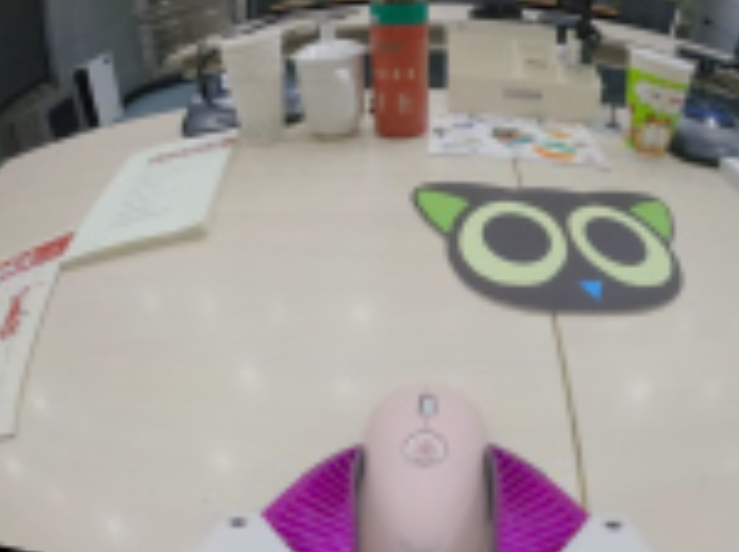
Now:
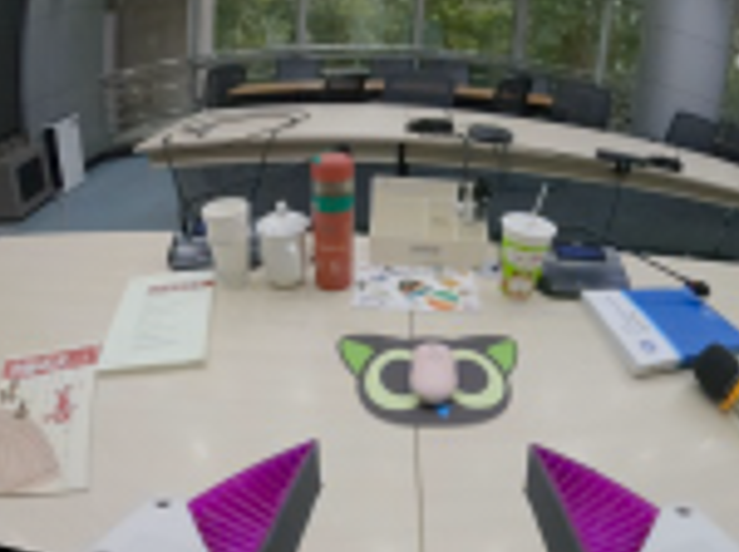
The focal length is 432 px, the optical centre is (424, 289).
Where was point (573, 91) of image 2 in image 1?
[638, 1]
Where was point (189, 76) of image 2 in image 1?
[228, 2]
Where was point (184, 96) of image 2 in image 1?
[225, 20]
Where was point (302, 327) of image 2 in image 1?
[358, 178]
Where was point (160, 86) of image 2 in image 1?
[198, 15]
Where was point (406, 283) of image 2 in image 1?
[501, 131]
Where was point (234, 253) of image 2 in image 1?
[262, 96]
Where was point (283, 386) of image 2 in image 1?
[324, 254]
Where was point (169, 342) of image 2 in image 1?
[162, 210]
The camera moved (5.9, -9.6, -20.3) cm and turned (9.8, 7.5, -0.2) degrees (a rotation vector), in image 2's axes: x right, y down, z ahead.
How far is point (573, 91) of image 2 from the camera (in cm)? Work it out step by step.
In image 1: (638, 1)
Lens distortion: too large to triangulate
Depth ~ 315.4 cm
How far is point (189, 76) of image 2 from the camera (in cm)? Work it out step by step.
In image 1: (228, 2)
Lens distortion: too large to triangulate
Depth ~ 415.2 cm
